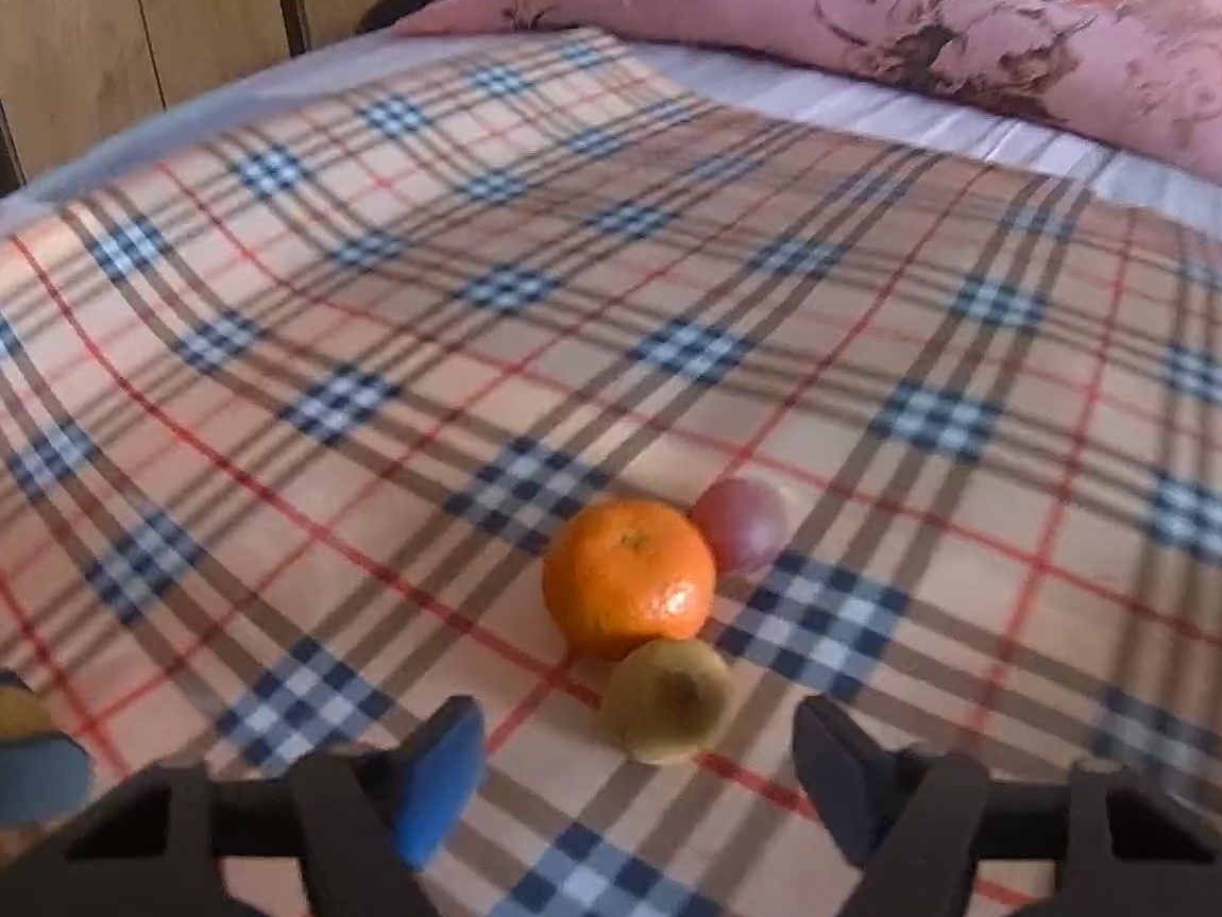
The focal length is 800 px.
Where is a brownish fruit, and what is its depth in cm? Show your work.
Pixel: (668, 715)
Edge pixels: (603, 725), (731, 675)
Size in the image = √((731 − 603)² + (725 − 675)²) = 137 px
Actual size ≈ 3.0 cm
Distance from the camera = focal length × actual size ÷ size in the image = 800 × 3.0 ÷ 137 = 17.5 cm
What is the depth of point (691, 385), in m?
0.29
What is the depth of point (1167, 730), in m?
0.17
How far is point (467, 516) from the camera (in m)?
0.24
